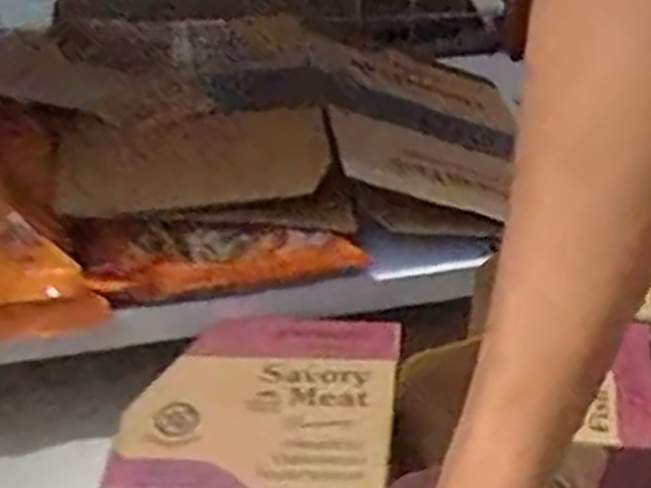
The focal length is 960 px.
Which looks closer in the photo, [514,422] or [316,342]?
[514,422]

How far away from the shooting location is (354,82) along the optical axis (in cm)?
79.6

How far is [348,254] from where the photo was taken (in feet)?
2.290

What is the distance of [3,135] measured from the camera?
26.18 inches

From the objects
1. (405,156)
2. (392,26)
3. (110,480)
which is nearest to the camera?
(110,480)

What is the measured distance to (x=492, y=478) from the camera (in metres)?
0.306

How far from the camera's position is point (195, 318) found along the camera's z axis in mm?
703

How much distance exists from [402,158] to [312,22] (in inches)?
7.57

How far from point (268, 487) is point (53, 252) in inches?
8.09

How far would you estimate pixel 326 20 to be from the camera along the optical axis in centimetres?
88.2

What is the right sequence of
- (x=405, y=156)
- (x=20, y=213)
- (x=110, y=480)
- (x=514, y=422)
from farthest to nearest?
(x=405, y=156)
(x=20, y=213)
(x=110, y=480)
(x=514, y=422)

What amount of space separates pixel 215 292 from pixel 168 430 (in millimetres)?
113

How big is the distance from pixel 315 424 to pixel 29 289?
0.671 ft

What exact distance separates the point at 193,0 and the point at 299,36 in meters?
0.175

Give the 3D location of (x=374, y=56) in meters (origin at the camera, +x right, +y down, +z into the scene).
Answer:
(0.044, -0.164, 0.856)

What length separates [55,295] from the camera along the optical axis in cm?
64.8

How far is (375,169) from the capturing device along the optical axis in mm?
697

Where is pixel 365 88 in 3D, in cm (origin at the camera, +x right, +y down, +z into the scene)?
(3.4, -12.7, 79.6)

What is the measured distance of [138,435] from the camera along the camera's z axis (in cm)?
62.5

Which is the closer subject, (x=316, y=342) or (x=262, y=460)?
(x=262, y=460)

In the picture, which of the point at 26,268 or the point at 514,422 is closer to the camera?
the point at 514,422

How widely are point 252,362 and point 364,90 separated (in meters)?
0.254

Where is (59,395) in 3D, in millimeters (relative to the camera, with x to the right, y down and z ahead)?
(-191, 111, 728)
